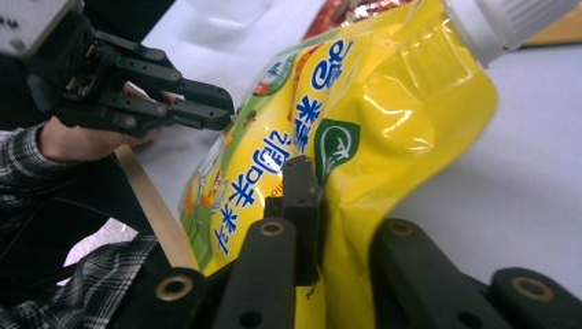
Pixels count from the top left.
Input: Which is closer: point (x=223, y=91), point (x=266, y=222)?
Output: point (x=266, y=222)
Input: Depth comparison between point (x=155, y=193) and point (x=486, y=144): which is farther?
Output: point (x=155, y=193)
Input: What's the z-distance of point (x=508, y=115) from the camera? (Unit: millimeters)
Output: approx. 129 millimeters
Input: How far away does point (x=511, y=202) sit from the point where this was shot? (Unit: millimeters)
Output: approx. 115 millimeters
